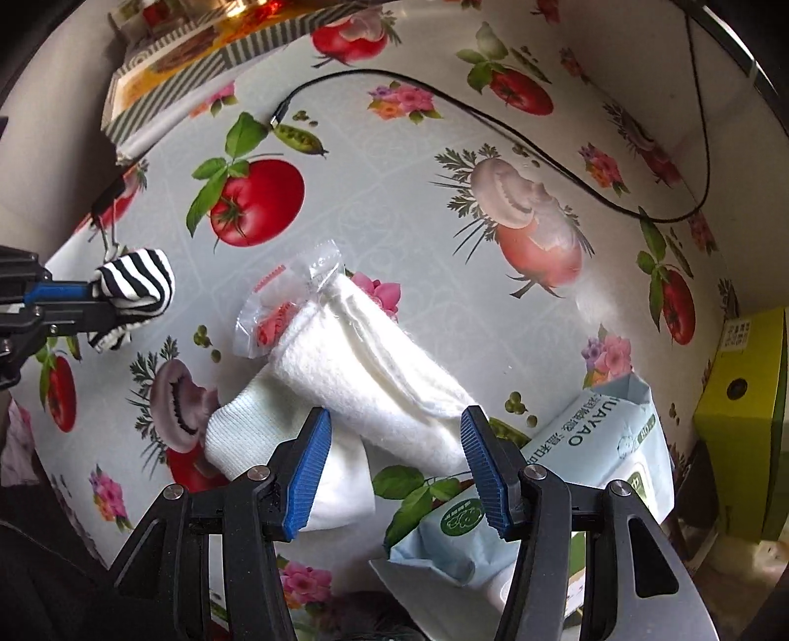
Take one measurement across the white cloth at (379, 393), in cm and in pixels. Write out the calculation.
Physical size ≈ 4.3 cm
Endpoints: (351, 428), (418, 347)
Size in the image = √((418 − 351)² + (428 − 347)²) = 105 px
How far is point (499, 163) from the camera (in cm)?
18.1
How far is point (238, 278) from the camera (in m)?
0.161
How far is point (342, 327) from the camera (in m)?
0.113
